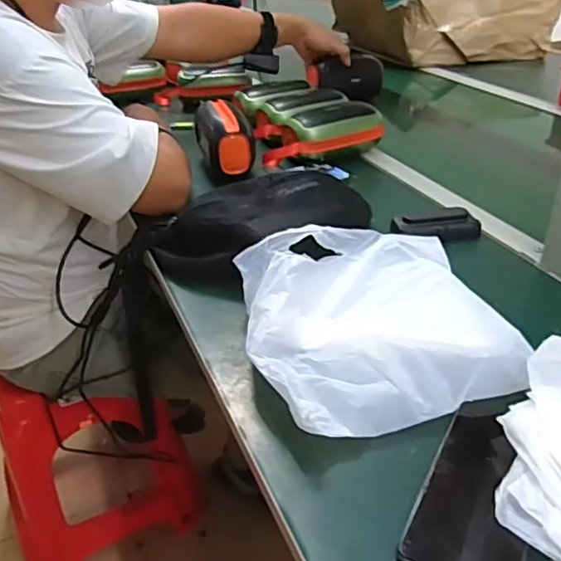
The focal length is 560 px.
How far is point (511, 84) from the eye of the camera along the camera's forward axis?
148.4cm

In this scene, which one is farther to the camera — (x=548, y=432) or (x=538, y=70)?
(x=538, y=70)

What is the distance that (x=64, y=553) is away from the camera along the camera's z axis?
1.159 m

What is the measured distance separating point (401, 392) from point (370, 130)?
58.5 centimetres

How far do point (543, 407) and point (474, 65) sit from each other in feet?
4.418

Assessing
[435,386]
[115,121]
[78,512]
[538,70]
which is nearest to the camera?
[435,386]

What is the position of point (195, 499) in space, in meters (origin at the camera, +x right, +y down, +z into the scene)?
(-0.195, 0.503, 1.297)

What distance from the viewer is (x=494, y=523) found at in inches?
14.87

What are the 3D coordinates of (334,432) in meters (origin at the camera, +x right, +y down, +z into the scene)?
(0.042, 0.119, 0.442)

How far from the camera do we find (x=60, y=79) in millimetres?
662

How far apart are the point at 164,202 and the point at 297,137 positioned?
0.271 metres

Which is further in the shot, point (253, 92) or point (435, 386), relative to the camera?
point (253, 92)

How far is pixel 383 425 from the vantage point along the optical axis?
45.0 centimetres

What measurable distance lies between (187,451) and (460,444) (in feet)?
3.211

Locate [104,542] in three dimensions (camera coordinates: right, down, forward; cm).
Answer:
(-37.5, 55.6, 119.9)

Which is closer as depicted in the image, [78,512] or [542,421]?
[542,421]

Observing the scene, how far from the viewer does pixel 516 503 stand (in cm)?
37.9

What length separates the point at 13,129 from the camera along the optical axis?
671mm

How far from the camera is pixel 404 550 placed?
1.214 feet

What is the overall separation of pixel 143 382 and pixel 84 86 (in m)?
0.447

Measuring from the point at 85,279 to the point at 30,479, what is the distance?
0.461m

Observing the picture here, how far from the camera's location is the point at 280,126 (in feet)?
3.175

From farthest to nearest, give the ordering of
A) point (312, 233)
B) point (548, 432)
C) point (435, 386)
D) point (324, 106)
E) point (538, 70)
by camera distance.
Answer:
point (538, 70), point (324, 106), point (312, 233), point (435, 386), point (548, 432)
